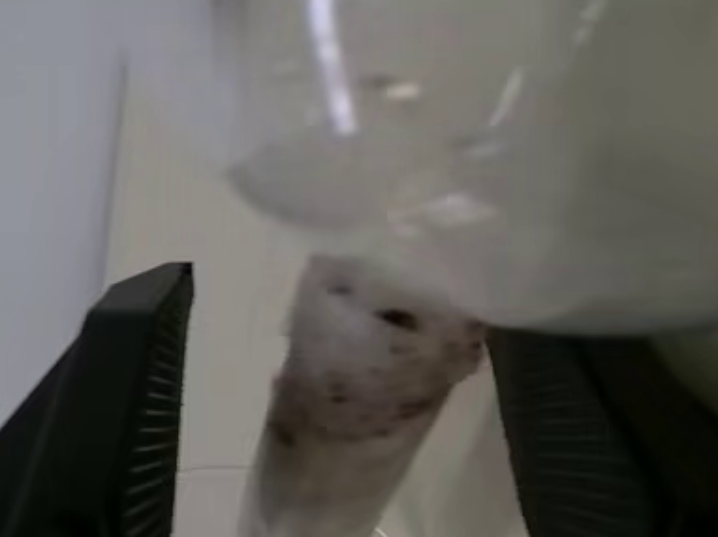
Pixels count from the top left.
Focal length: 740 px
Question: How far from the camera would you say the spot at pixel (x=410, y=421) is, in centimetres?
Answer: 9.6cm

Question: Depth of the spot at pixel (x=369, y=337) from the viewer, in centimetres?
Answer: 8.9cm

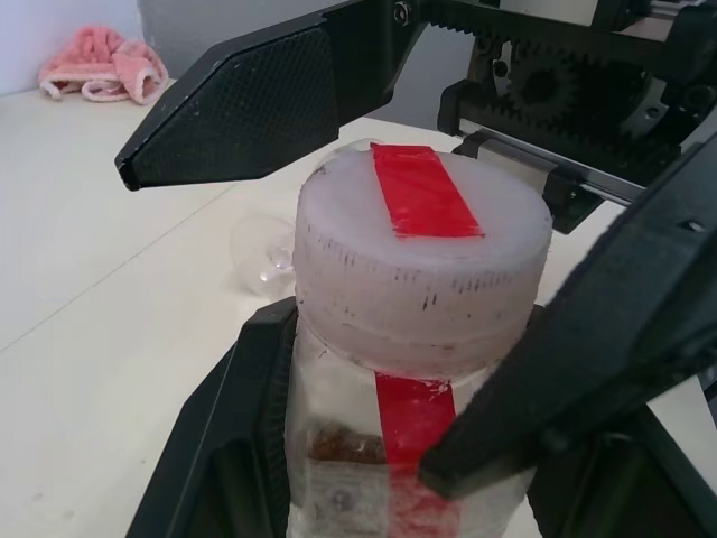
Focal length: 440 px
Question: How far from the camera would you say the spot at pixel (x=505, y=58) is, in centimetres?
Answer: 10.6cm

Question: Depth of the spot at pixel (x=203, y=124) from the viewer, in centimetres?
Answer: 7.3cm

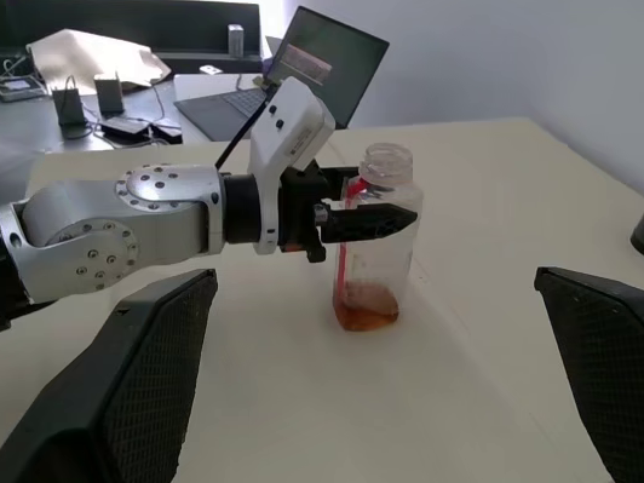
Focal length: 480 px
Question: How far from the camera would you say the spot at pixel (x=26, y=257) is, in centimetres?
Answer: 27.1cm

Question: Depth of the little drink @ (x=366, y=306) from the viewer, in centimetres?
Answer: 41.2cm

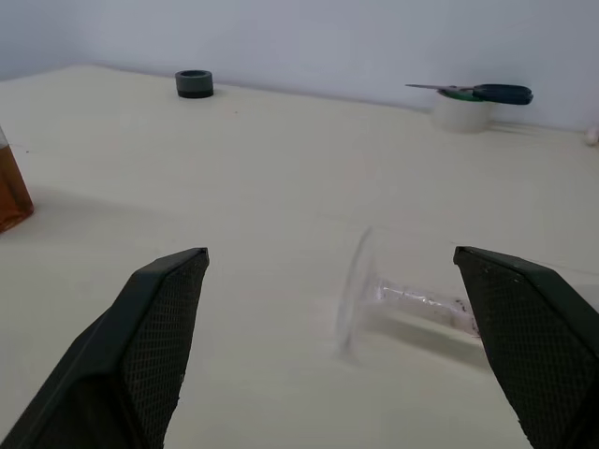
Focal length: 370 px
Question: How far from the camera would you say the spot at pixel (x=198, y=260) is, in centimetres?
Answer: 9.6cm

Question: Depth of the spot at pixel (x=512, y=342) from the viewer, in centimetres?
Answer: 7.7cm

